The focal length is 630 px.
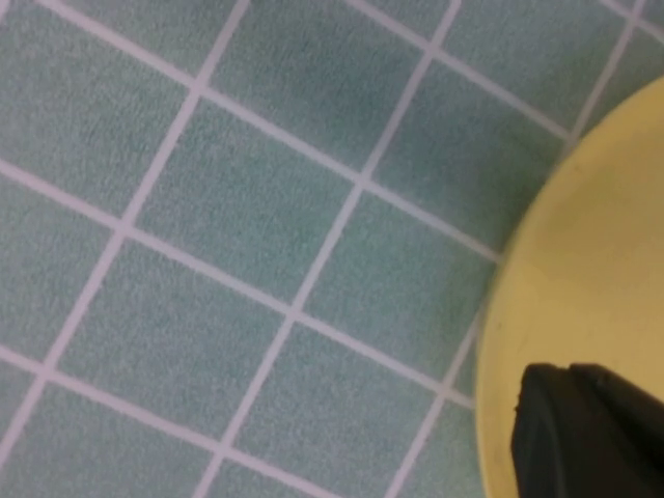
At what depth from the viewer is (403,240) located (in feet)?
0.570

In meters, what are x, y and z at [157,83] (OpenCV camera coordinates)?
(-0.047, -0.046, 0.169)

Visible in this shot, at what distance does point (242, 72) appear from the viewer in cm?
17.0

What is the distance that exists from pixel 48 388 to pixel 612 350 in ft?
0.519

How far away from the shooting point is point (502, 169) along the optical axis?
17.6 centimetres

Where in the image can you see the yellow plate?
(591,280)

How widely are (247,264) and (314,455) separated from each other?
0.184 feet

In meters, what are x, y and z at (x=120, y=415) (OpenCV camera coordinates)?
(-0.057, 0.043, 0.172)

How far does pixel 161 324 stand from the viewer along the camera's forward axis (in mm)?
171

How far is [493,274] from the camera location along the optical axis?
17.8cm

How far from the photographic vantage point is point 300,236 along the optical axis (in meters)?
0.172

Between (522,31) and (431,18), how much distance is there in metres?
0.025

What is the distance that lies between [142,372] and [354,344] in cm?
5.8

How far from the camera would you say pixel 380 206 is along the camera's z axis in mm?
174

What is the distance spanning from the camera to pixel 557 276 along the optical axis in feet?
0.594
